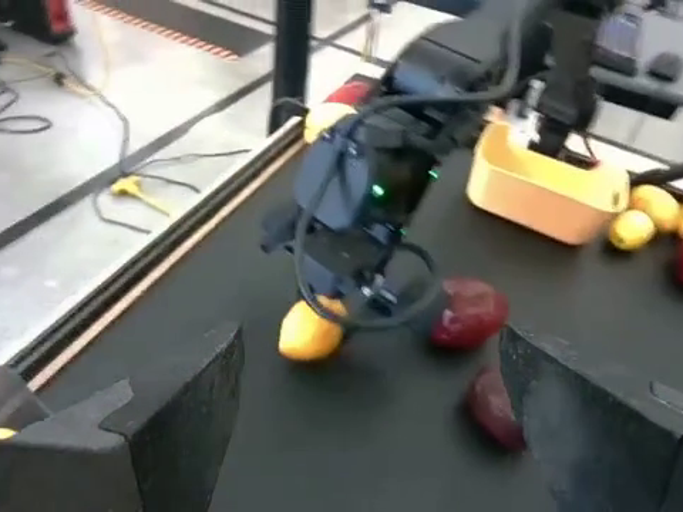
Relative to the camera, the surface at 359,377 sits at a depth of 46.0cm.
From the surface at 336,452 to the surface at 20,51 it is 307.2cm.
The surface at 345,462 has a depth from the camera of 39.9cm.
